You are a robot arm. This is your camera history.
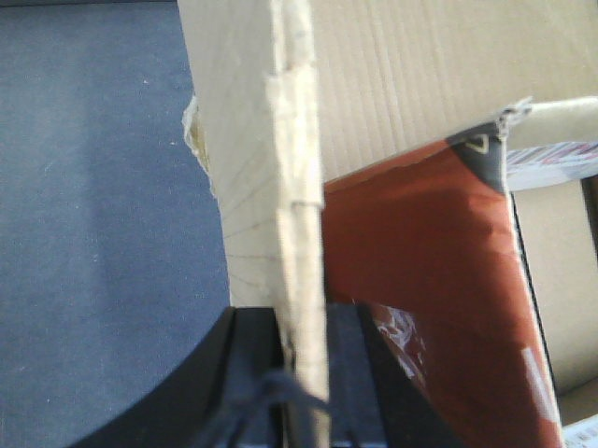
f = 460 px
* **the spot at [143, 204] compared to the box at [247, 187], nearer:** the box at [247, 187]
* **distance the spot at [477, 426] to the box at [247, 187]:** 0.112 m
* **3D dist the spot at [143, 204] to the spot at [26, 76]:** 0.269 m
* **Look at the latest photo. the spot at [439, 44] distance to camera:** 0.304 m
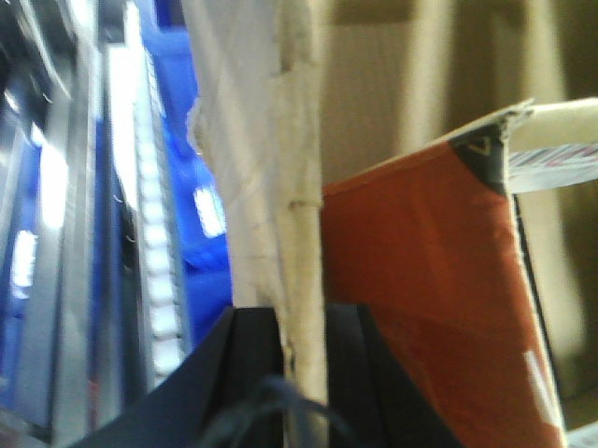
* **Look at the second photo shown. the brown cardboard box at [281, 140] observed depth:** 0.080 m
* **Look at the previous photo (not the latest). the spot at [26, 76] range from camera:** 0.664 m
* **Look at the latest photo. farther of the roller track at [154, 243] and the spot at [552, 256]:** the roller track at [154, 243]
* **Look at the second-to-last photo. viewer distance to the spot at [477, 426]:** 0.153 m
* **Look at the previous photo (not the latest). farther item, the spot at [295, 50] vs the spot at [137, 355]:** the spot at [137, 355]
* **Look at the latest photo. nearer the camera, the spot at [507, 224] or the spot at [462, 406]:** the spot at [507, 224]
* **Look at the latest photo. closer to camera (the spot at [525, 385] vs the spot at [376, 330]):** the spot at [376, 330]
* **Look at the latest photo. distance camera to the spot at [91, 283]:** 0.432 m
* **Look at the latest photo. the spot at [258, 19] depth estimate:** 0.089 m
